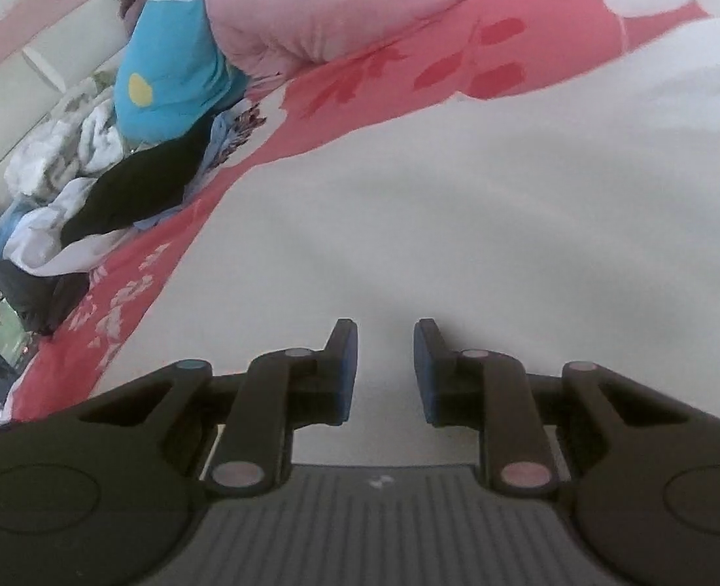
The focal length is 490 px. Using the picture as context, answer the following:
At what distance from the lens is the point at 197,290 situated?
32.4cm

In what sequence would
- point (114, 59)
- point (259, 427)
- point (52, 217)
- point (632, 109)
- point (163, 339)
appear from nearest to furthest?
1. point (259, 427)
2. point (632, 109)
3. point (163, 339)
4. point (52, 217)
5. point (114, 59)

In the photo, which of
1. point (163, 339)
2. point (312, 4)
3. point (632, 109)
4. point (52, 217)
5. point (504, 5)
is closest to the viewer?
point (632, 109)

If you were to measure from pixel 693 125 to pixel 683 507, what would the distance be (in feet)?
0.60

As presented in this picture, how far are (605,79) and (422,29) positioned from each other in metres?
0.31

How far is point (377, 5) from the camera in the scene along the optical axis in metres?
0.46

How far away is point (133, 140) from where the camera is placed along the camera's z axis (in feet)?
2.52

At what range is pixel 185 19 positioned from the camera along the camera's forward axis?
0.54 metres

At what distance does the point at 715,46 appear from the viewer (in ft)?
0.58

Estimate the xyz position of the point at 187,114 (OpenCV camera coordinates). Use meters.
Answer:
(-0.257, -0.253, 0.652)

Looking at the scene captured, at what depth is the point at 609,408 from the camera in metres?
0.07

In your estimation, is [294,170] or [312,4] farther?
[312,4]

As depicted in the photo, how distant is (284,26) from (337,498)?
567mm

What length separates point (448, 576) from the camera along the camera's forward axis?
4.4 cm

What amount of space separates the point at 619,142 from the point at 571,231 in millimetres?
53

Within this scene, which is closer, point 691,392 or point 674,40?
point 691,392

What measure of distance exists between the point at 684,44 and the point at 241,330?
28.8cm

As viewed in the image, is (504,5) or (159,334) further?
(504,5)

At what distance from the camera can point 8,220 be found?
646 mm

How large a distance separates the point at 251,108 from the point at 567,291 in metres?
0.55

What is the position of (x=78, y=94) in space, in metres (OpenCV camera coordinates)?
(-0.686, -0.446, 0.961)

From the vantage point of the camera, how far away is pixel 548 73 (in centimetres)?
29.4

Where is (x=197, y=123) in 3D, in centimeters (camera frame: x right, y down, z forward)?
(-23.3, -23.2, 63.4)
